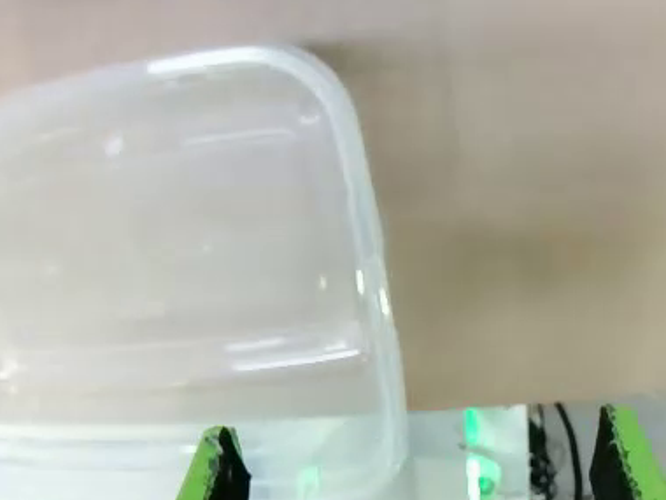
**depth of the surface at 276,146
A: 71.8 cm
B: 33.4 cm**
B

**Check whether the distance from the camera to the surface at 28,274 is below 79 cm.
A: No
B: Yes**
B

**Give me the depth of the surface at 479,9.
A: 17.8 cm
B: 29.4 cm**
B

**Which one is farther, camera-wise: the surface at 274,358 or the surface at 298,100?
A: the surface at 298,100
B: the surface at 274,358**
B

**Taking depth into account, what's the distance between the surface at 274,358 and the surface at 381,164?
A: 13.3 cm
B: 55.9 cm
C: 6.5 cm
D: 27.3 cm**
A

